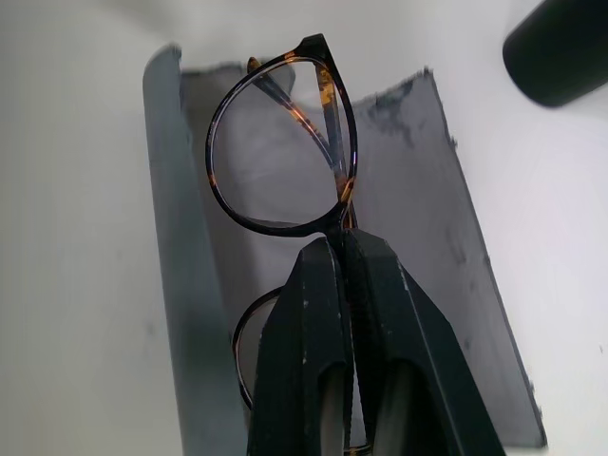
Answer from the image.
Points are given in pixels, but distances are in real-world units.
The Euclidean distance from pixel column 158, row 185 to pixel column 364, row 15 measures 0.151 m.
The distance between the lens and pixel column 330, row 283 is 0.072 m.
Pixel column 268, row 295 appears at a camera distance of 0.143 m.
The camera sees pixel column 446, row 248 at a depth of 0.179 m.
